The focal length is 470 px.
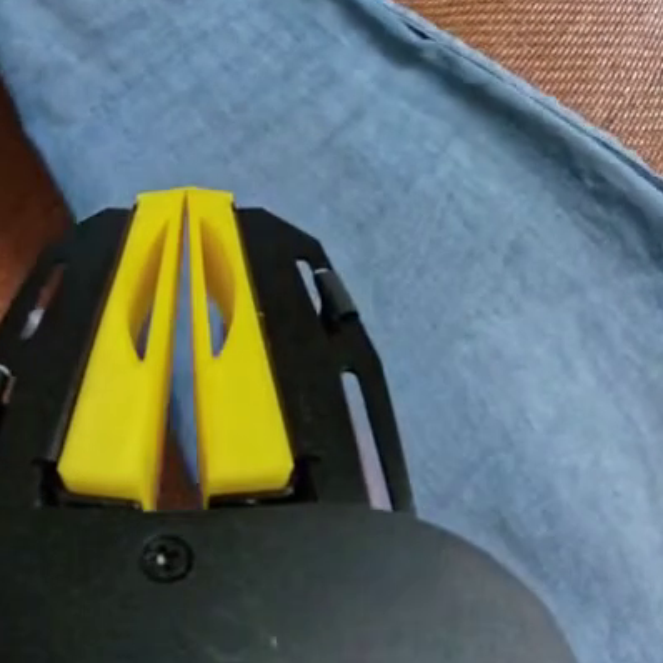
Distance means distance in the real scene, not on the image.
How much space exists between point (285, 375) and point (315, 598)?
37mm

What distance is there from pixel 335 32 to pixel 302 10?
28mm

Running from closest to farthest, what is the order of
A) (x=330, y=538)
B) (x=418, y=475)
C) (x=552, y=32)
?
(x=330, y=538)
(x=418, y=475)
(x=552, y=32)

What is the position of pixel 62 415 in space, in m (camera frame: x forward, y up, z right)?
(0.065, -0.015, -0.040)

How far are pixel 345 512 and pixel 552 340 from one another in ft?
0.578

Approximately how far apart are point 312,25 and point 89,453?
10.83 inches

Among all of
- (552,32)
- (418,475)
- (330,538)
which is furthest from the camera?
(552,32)

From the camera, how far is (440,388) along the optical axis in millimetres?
220

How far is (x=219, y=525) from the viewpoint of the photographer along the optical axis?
55mm

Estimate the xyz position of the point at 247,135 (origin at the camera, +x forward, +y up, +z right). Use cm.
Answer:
(24.2, 10.8, -4.4)

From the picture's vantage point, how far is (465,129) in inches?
9.17

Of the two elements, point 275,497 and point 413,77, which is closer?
point 275,497

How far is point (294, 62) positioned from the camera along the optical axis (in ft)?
0.806

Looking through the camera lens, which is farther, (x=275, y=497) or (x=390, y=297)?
(x=390, y=297)

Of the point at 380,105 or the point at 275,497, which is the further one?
the point at 380,105

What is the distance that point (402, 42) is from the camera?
0.241 meters

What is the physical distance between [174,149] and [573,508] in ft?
0.901

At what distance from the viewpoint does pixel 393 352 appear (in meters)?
0.225

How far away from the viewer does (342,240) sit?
23.1 centimetres

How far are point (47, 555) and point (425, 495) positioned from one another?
0.190 metres

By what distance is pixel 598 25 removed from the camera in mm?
261

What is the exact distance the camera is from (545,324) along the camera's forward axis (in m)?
0.209

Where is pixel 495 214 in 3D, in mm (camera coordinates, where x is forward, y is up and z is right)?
(220, 52, 81)
